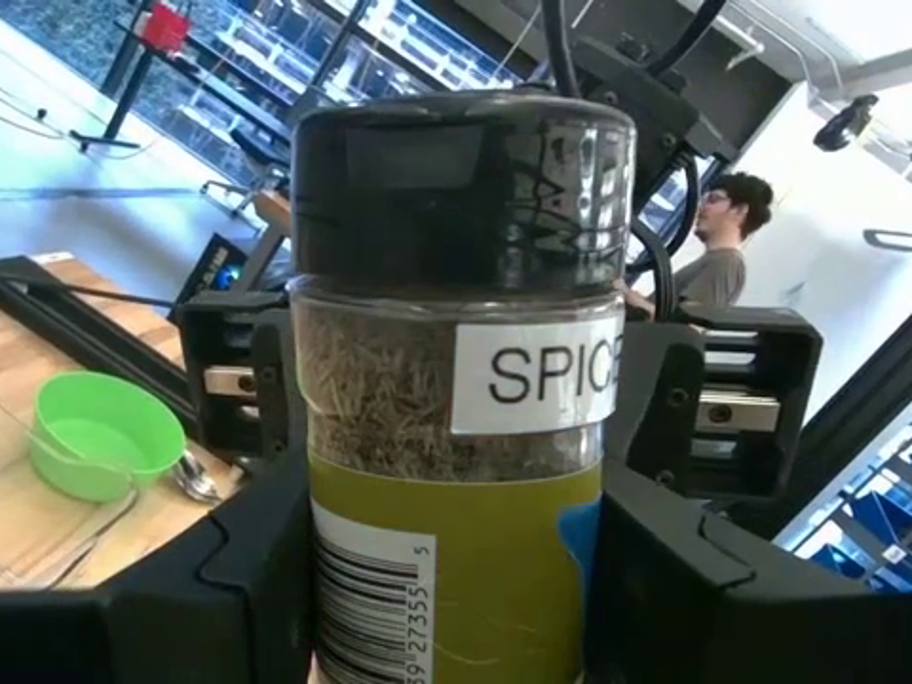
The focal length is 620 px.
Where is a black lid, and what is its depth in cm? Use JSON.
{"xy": [464, 187], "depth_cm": 6.4}
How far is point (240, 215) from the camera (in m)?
4.556
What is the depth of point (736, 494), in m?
0.177
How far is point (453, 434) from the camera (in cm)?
6.8
